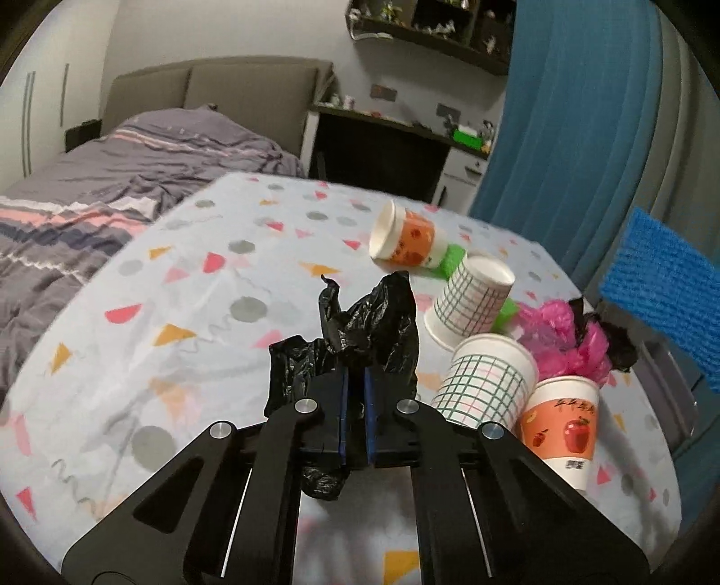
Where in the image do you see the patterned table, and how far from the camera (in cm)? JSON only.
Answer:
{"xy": [189, 324], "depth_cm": 18.7}

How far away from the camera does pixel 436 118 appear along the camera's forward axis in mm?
1544

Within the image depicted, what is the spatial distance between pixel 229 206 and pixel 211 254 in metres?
0.137

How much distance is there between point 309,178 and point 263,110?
54.0cm

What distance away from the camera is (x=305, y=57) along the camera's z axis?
1.272 metres

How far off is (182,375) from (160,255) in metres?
0.161

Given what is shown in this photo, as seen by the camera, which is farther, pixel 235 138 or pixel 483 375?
pixel 235 138

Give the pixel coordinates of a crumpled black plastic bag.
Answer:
(360, 324)

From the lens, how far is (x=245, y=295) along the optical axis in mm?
230

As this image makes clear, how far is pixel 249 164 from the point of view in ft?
3.294

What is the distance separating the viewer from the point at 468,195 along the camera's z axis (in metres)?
1.298

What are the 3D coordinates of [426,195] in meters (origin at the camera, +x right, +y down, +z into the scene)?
(0.376, -0.486, 1.389)

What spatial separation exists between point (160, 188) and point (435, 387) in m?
0.793

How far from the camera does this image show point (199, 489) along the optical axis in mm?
40

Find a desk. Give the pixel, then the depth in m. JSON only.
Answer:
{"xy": [387, 149], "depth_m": 1.357}

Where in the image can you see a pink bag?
(567,342)

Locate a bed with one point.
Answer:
(90, 194)

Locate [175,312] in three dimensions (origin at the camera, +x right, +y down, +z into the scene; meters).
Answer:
(-0.151, 0.022, 0.191)

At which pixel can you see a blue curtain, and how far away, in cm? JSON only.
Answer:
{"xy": [563, 117], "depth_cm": 62.5}

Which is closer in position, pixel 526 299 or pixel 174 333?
pixel 174 333

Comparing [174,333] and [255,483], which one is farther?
[174,333]

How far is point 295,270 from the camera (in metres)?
0.277

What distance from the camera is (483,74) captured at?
1296 millimetres
